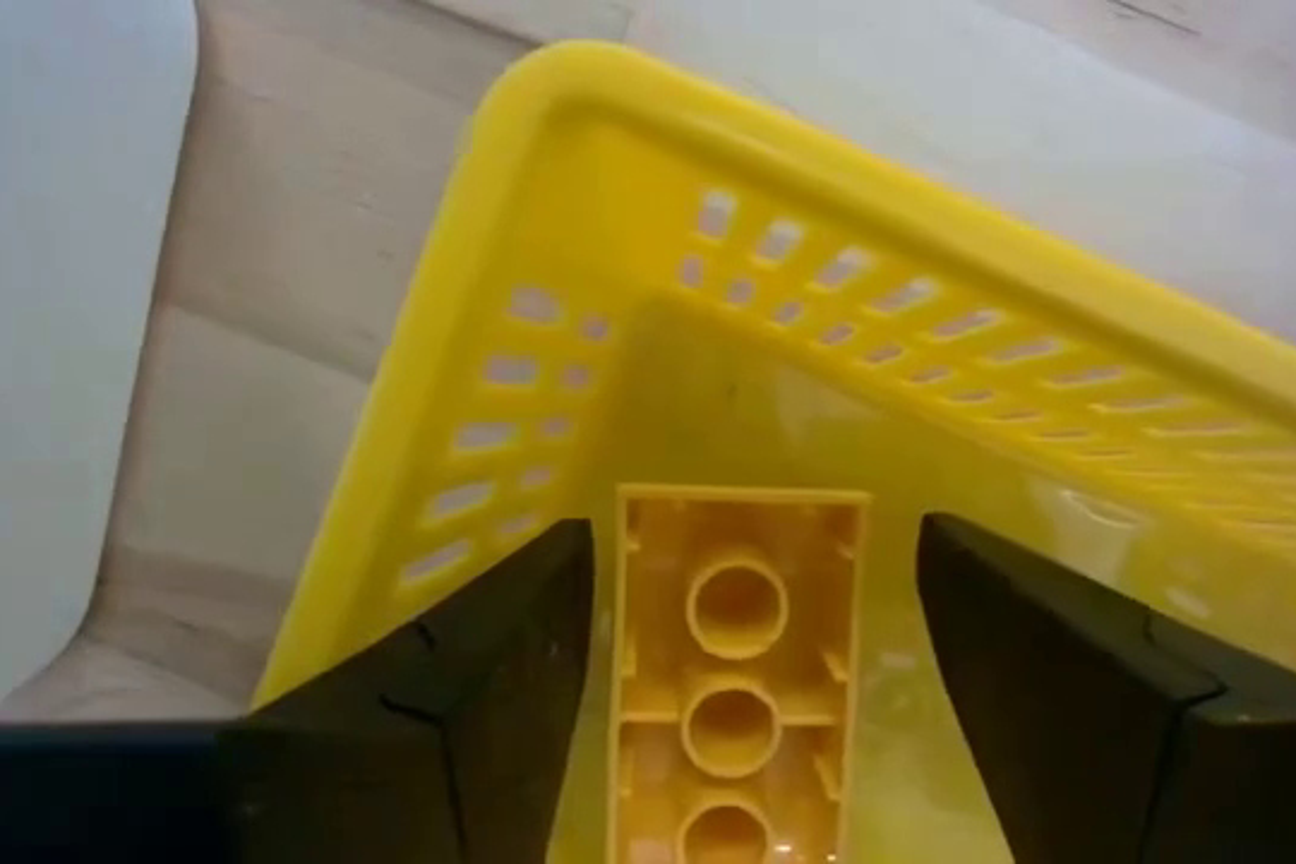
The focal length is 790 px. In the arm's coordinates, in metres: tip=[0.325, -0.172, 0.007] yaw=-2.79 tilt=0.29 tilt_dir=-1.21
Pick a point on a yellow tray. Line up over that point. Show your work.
Yellow tray: pixel (1275, 500)
Where the gripper would land: (774, 561)
Gap right in the picture: about 0.063 m
Gap up in the picture: about 0.010 m
Picture right, in the arm's axes = (cos(yaw), sin(yaw)) = (cos(-2.79), sin(-2.79)) = (-0.939, -0.344)
Picture up, in the arm's axes = (-sin(yaw), cos(yaw)) = (0.344, -0.939)
Move = gap right * picture right + gap up * picture up = 0.063 * (-0.939, -0.344) + 0.010 * (0.344, -0.939) = (-0.056, -0.031) m
Target = tip + move = (0.325, -0.172) + (-0.056, -0.031) = (0.269, -0.203) m
Length of the move = sqrt((-0.056)^2 + (-0.031)^2) = 0.064 m
Lined up before the move (within 0.02 m)? 0.064 >= 0.02, so no
